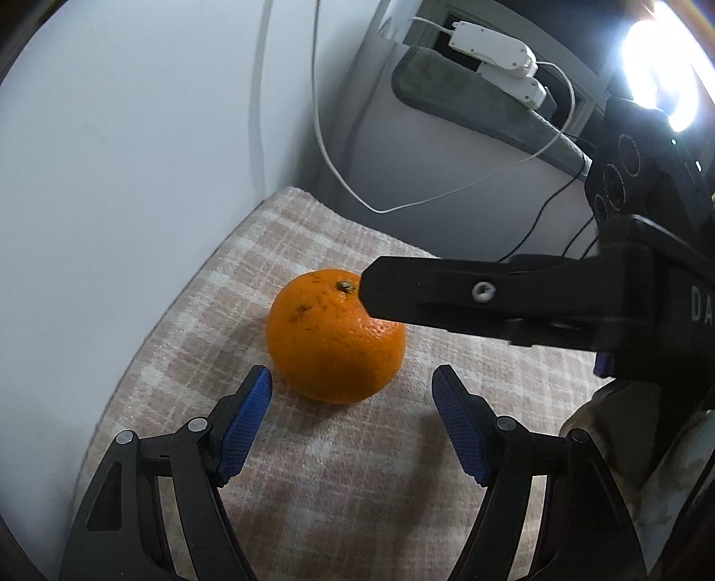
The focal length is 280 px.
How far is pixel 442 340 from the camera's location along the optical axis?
20.0cm

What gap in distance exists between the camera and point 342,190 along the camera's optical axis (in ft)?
1.32

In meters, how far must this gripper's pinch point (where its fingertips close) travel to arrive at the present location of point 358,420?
0.04

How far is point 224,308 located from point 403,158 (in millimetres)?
309

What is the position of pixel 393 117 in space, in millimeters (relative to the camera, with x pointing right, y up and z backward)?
(55, 237, -306)

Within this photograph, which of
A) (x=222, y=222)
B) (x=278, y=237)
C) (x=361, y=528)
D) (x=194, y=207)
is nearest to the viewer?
(x=361, y=528)

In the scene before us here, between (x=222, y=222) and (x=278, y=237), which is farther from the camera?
(x=278, y=237)

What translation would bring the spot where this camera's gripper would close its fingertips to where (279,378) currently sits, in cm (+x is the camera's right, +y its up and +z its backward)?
(-4.0, -1.1, -1.4)

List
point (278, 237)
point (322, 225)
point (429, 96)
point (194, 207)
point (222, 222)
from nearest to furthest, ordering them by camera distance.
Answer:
point (194, 207), point (222, 222), point (278, 237), point (322, 225), point (429, 96)

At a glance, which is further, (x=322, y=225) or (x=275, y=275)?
(x=322, y=225)

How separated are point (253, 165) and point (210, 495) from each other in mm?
205

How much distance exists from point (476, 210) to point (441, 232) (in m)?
0.06

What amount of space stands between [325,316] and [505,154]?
0.34 meters

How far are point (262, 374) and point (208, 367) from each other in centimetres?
5.0

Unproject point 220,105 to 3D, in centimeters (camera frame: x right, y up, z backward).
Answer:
(-6.9, 10.1, -10.6)

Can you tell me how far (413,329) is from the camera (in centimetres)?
19.9

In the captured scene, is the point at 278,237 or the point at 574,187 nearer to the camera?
the point at 278,237

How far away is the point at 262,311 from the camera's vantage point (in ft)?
0.55

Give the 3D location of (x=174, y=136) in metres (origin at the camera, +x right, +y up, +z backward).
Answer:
(-0.080, 0.072, -0.088)

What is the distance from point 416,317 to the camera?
0.07 meters

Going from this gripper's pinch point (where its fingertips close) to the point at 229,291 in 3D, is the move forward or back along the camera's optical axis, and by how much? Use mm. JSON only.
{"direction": "forward", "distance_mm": 35}

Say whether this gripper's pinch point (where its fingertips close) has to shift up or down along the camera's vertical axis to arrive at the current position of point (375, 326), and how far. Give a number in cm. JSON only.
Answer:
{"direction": "up", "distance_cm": 2.1}

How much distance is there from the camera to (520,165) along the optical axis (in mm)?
293

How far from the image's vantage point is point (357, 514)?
0.354ft

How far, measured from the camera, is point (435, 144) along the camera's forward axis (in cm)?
31.5

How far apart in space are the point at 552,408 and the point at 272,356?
24.6cm

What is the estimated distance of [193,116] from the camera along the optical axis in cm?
9.3
